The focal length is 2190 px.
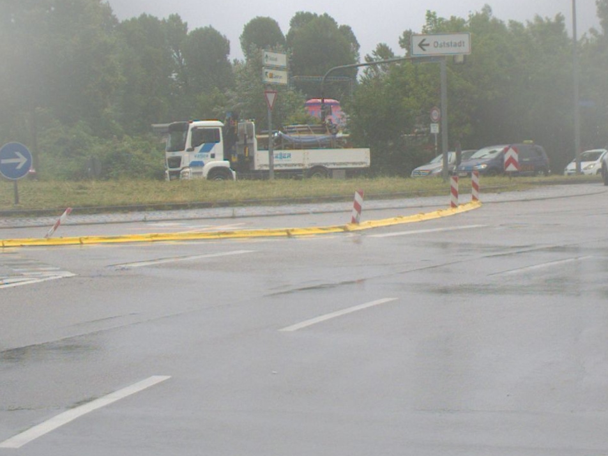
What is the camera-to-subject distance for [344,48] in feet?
149

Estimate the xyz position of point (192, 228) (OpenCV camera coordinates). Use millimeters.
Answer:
(-1596, 0, 31269)

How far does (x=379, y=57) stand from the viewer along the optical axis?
45619 millimetres

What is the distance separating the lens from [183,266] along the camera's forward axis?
2328cm

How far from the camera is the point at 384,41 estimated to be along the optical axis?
151 ft

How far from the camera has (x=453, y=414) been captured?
150 feet

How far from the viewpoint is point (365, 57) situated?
45.8 metres

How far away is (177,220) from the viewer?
32934mm

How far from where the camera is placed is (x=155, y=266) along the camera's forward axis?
921 inches

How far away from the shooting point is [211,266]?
2338 cm
